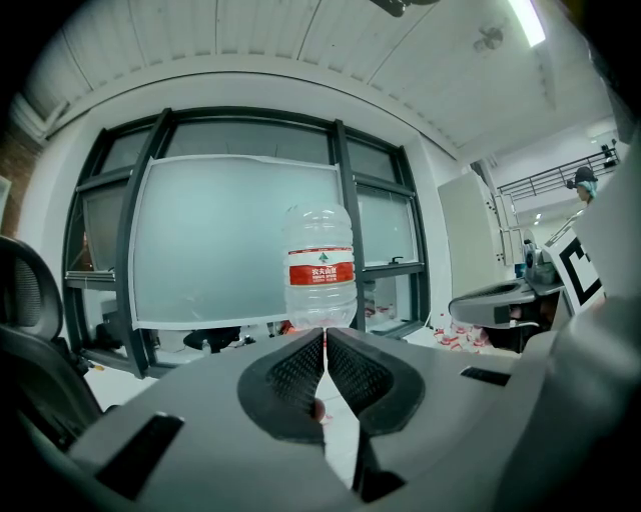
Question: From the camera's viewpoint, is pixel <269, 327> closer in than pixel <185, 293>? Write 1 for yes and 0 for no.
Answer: 0

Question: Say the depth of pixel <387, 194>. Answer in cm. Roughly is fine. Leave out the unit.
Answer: 139

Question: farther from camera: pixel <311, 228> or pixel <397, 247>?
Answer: pixel <397, 247>

